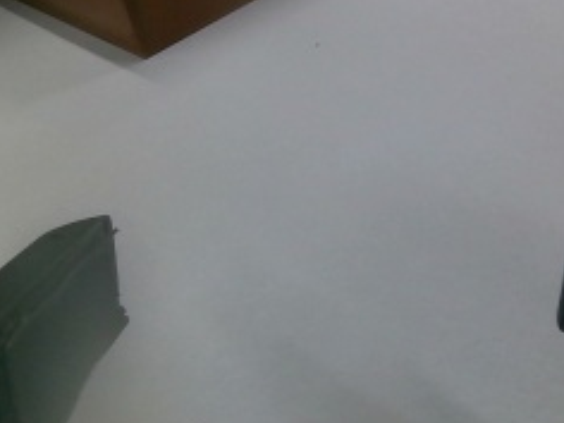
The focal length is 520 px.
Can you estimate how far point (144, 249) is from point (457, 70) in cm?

about 16.1 cm

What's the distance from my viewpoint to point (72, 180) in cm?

about 22.0 cm

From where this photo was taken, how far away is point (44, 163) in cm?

about 23.1 cm

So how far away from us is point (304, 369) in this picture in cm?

about 14.4 cm

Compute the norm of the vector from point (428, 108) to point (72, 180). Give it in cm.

about 15.4 cm

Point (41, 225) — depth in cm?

about 20.3 cm

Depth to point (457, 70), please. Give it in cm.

about 23.8 cm

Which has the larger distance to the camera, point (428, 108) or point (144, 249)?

point (428, 108)

